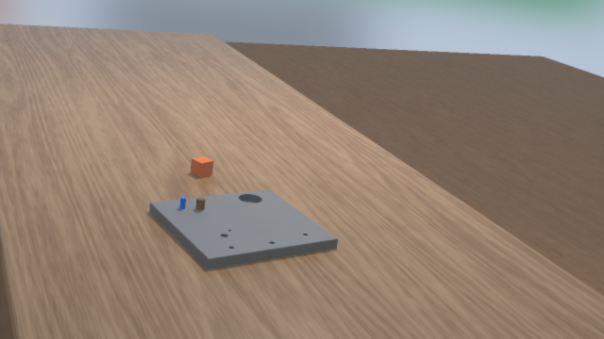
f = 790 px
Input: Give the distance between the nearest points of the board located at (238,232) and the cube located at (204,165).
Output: around 11 centimeters
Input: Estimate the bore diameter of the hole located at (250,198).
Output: around 4 centimeters
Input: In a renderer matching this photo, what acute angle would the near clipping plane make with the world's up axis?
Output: around 19°
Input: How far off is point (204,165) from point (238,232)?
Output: around 24 centimeters
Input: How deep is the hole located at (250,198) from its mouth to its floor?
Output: around 1 centimeter
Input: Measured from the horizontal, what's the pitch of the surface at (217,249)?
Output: around 0°
